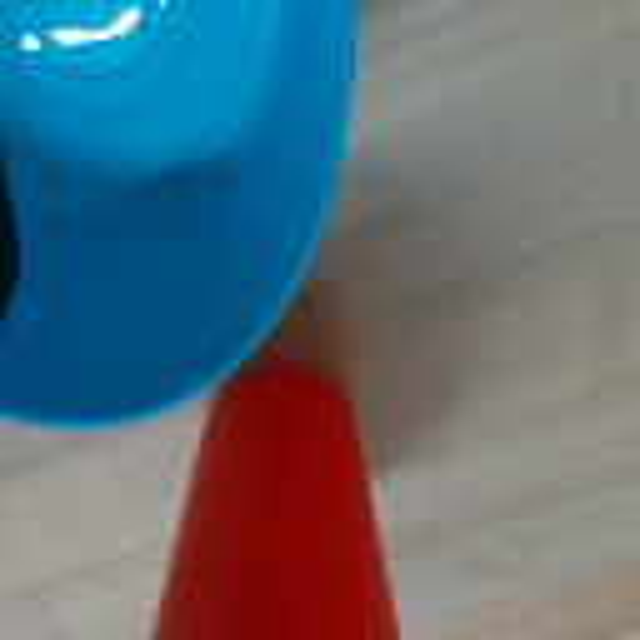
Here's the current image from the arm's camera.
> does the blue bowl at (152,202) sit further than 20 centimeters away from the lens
nope
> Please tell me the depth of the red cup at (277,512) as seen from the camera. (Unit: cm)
I'd say 13.3 centimeters.
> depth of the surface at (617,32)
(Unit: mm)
The camera is 143 millimeters from the surface at (617,32).
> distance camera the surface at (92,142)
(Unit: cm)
I'd estimate 14.6 centimeters.
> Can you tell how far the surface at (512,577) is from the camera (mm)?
I'd estimate 229 millimeters.
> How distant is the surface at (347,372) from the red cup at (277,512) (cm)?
Somewhere around 5.7 centimeters.
